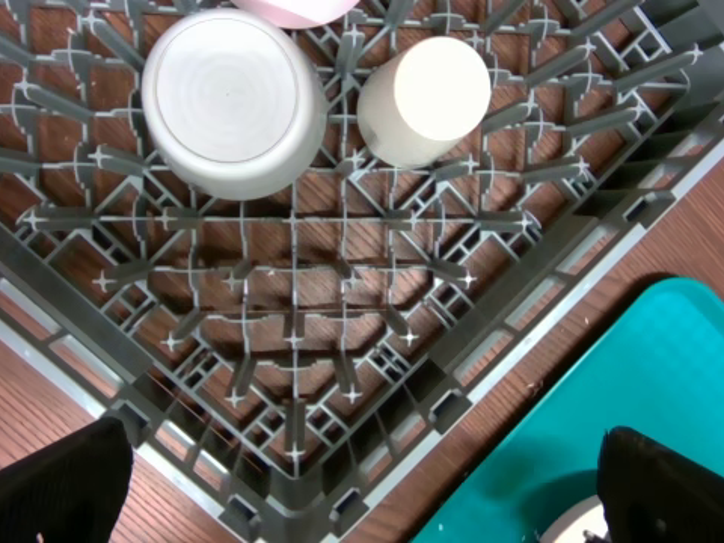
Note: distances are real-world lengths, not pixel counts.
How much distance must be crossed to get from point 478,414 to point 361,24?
332mm

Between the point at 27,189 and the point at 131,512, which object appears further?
the point at 131,512

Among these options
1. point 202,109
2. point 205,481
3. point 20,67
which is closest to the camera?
point 202,109

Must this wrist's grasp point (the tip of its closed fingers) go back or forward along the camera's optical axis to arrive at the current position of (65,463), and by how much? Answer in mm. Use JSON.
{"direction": "back", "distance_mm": 19}

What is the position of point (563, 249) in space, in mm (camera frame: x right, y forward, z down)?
(149, 360, -16)

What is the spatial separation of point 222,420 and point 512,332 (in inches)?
9.05

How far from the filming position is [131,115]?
1.146 feet

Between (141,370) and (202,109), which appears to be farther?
(141,370)

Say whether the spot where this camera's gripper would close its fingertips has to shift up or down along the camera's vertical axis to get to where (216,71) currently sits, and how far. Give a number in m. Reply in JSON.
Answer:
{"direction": "up", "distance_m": 0.148}

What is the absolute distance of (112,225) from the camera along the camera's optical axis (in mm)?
362

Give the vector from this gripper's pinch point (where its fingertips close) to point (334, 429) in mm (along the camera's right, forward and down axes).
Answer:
(-23, 304, 95)

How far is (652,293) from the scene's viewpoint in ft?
1.384

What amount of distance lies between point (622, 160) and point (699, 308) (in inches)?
6.23

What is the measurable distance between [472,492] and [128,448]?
0.402 meters

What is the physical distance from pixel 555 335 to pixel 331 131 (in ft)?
0.849

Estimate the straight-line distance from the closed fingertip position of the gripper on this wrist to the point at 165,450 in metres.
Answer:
0.249

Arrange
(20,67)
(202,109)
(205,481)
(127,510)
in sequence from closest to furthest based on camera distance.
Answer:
1. (202,109)
2. (205,481)
3. (20,67)
4. (127,510)

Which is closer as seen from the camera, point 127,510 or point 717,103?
point 717,103

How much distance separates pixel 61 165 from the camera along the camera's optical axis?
1.130 ft

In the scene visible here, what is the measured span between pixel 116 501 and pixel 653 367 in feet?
1.542

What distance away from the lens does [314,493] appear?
36.6cm

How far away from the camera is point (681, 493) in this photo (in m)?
0.071

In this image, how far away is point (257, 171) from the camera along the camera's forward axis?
0.952ft

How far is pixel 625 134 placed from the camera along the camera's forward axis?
1.330 ft

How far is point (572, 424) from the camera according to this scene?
43.8 centimetres

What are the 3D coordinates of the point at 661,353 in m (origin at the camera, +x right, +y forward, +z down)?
(0.272, 0.440, 0.075)

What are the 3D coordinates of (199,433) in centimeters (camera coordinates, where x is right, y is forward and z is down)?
(-11.5, 34.8, 11.5)
